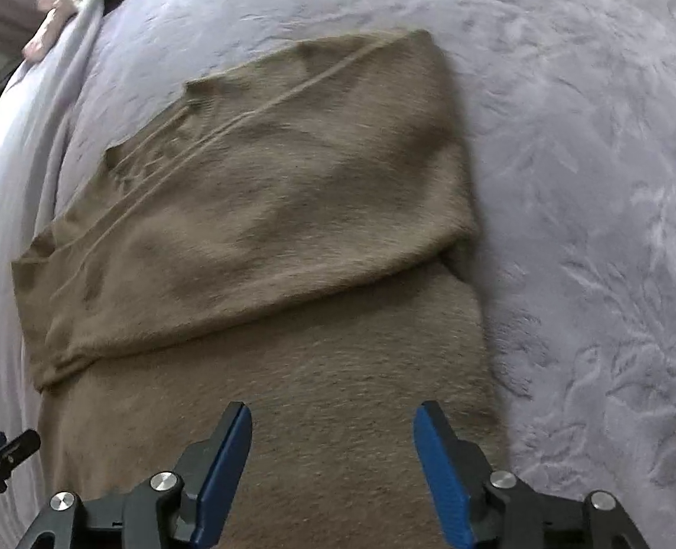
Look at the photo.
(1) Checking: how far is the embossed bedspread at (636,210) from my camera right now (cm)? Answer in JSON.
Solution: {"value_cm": 13.9}
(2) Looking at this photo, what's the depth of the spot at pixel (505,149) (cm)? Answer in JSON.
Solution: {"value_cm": 17.3}
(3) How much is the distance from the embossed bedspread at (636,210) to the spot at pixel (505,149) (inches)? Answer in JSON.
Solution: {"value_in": 3.1}
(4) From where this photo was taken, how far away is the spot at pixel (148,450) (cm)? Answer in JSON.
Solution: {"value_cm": 19.7}
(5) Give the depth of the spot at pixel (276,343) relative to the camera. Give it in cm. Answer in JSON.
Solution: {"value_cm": 18.7}
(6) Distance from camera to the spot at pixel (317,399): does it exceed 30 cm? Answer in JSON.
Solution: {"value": false}
